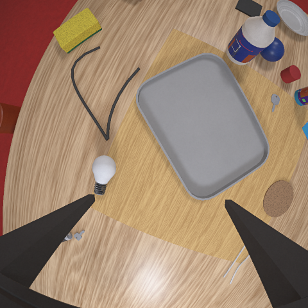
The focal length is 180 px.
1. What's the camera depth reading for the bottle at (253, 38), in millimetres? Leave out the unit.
250
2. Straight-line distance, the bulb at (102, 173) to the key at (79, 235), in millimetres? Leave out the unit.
204
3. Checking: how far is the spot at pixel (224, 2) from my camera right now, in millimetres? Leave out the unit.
351
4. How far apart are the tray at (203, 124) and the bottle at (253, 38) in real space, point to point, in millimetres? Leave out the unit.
208
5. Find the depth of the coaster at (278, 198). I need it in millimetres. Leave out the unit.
381
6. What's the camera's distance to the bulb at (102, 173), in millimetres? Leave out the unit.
346
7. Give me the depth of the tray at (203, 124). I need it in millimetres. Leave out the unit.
377
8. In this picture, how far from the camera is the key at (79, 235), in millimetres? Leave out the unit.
409
